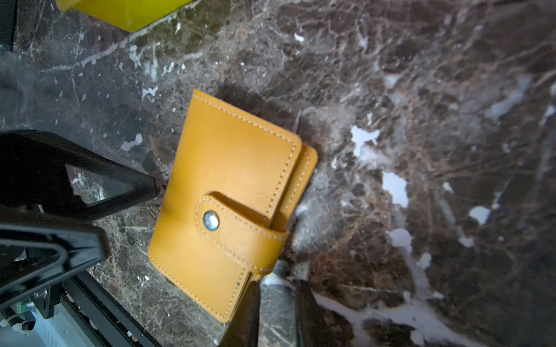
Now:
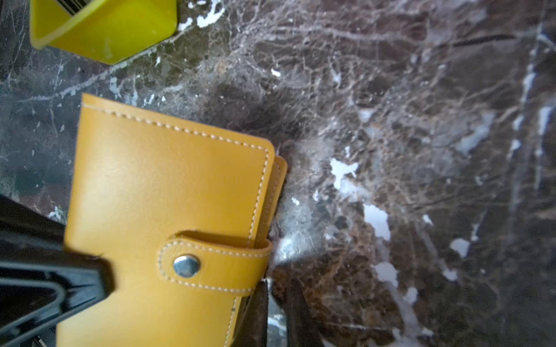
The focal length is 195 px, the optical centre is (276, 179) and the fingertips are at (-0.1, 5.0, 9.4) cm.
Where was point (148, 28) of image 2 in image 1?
out of view
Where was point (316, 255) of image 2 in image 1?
[332, 221]
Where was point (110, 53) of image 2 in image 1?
[130, 20]
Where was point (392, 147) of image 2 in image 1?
[416, 114]
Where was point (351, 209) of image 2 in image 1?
[369, 176]
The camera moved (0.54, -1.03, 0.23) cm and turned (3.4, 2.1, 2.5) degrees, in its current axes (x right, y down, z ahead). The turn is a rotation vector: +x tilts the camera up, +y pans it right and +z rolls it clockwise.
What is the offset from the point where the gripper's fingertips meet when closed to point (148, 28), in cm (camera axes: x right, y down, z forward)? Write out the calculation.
In image 1: out of view, so can't triangulate
Estimated depth ≈ 12.0 cm
Right of the camera ≈ -7.9 cm
Down from the camera ≈ -8.8 cm
Offset = (right, down, depth) - fingertips = (-7.9, -8.8, 12.0) - (-0.1, 5.0, 9.4) = (-7.8, -13.8, 2.6) cm
Would closing now pinch that exact spot? no
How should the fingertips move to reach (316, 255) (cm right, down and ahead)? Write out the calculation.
In image 1: (332, 221)
Lens distortion: small, but non-square pixels can throw off triangulation
Estimated depth ≈ 9.3 cm
Right of the camera ≈ 1.9 cm
Down from the camera ≈ 3.3 cm
Offset = (right, down, depth) - fingertips = (1.9, 3.3, 9.3) - (-0.1, 5.0, 9.4) = (2.0, -1.7, -0.1) cm
Would closing now pinch that exact spot? maybe
